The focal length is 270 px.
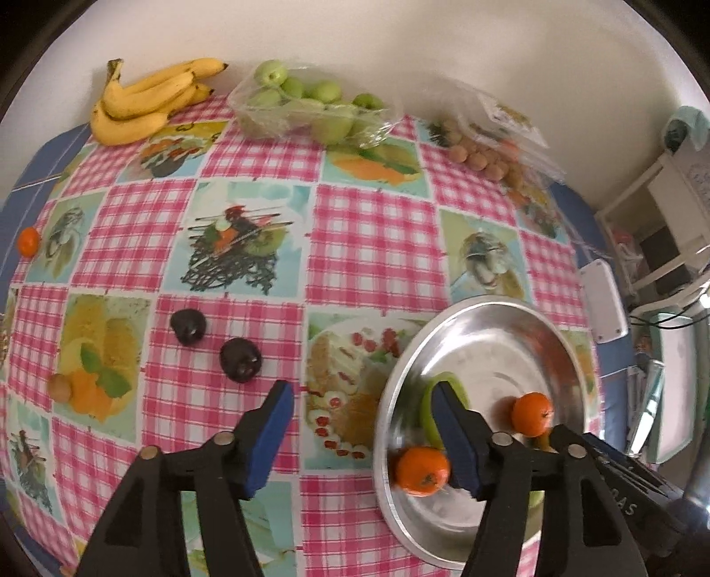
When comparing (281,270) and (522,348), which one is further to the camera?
(522,348)

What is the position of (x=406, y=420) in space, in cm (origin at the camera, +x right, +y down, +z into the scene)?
(3.4, 7.7, 18.3)

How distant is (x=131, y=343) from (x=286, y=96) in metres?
0.312

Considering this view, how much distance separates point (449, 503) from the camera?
17.1 centimetres

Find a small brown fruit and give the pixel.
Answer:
[60, 387]

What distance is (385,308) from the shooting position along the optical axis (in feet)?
0.701

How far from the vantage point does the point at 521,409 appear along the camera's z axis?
7.52 inches

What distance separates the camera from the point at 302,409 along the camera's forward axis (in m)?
0.176

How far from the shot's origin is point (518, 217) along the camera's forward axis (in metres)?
0.296

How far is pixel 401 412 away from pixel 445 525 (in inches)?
4.39

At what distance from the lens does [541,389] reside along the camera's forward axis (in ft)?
0.729

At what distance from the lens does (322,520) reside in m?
0.150

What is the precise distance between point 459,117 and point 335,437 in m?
0.346

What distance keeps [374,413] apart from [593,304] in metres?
0.346

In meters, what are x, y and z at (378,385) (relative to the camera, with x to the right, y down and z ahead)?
(0.013, 0.053, 0.193)

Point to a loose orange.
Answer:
(28, 241)

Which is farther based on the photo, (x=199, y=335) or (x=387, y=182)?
(x=387, y=182)

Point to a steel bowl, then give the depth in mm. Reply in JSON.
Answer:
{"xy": [466, 320], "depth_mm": 202}

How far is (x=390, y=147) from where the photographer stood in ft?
0.949

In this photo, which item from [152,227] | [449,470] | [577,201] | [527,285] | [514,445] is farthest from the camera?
[577,201]
